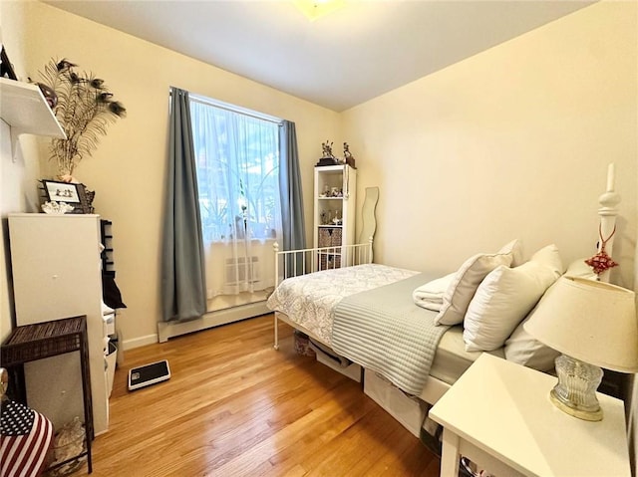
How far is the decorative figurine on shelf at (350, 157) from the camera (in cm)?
329.5
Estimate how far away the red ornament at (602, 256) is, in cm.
142.4
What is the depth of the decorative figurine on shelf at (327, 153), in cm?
342.0
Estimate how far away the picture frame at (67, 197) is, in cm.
158.3
